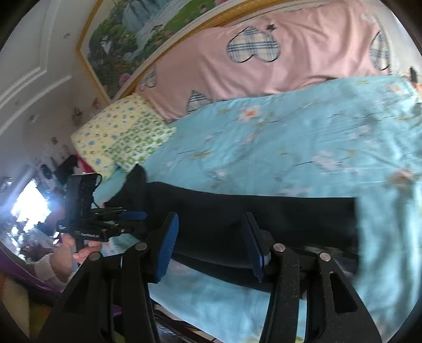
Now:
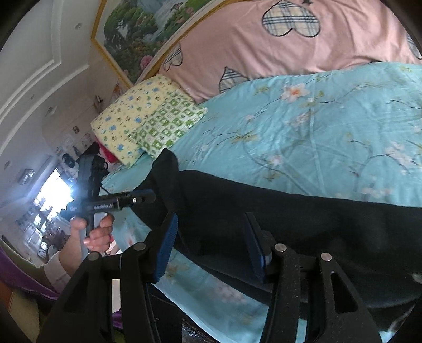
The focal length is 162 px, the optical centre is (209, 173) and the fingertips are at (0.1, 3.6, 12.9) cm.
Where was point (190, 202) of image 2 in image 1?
[155, 208]
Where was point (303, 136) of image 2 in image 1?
[247, 152]
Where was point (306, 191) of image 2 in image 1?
[238, 194]
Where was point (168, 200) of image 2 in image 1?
[139, 207]
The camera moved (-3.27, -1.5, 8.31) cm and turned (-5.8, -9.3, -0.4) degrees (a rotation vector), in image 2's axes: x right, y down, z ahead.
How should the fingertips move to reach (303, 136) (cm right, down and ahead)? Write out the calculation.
In image 1: (247, 152)
Lens distortion: too large to triangulate
Depth ≈ 27.4 cm
Right of the camera ≈ 18.5 cm
Down from the camera ≈ -7.4 cm
From the fingertips = (right, down, depth) - fingertips = (18.5, -7.4, 27.4) - (0.1, 3.6, 12.9) = (18.4, -11.0, 14.5) cm
Between the fingers? no
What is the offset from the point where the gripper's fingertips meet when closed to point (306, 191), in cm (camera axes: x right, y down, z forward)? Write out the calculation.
In image 1: (238, 194)
Lens distortion: too large to triangulate
Depth ≈ 18.2 cm
Right of the camera ≈ 12.6 cm
Down from the camera ≈ 2.4 cm
From the fingertips = (right, down, depth) - fingertips = (12.6, 2.4, 18.2) - (0.1, 3.6, 12.9) = (12.5, -1.2, 5.3) cm
Between the fingers? no
